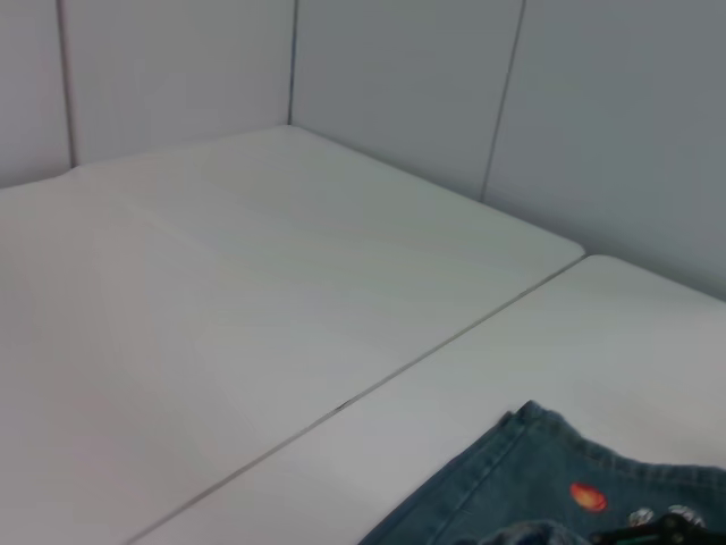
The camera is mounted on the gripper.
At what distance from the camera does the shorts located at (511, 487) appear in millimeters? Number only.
523
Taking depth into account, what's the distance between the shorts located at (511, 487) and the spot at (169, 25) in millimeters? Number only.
768
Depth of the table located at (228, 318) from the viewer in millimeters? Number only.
688
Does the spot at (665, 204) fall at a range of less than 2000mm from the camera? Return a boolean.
true
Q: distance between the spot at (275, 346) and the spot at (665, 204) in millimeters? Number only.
526
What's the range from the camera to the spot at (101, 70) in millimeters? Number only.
915
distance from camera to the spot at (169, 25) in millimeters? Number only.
963
